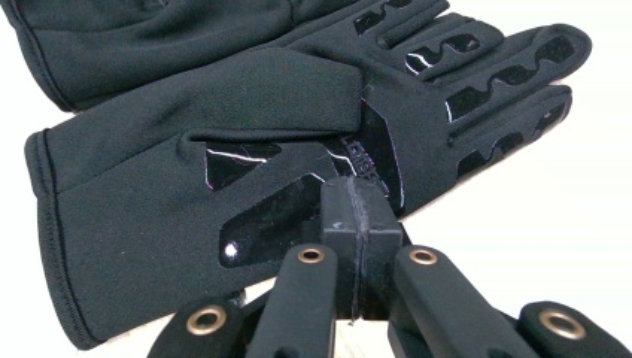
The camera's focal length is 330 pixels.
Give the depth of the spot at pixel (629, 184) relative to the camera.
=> 13.1 centimetres from the camera.
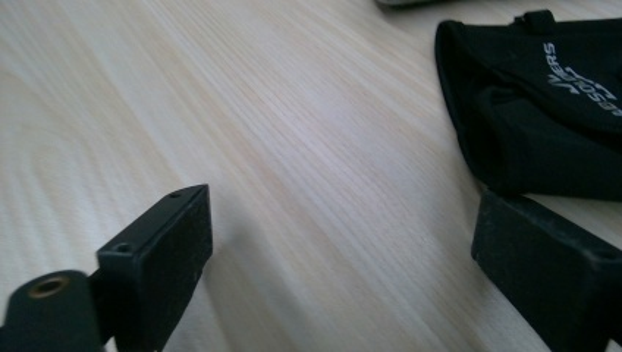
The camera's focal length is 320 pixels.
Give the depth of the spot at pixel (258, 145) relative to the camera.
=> 12.0 centimetres from the camera.
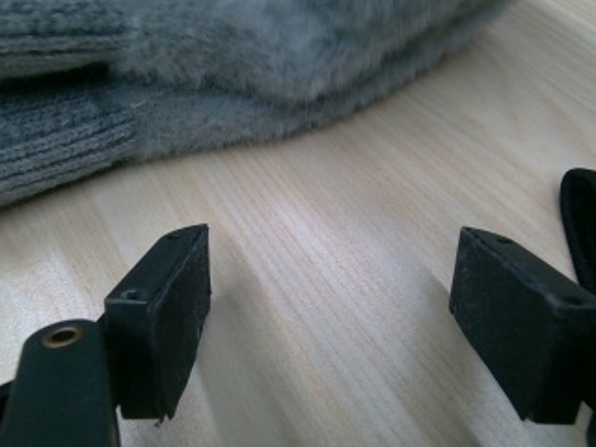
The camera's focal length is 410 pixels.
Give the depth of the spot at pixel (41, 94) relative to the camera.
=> 10.9 centimetres from the camera.
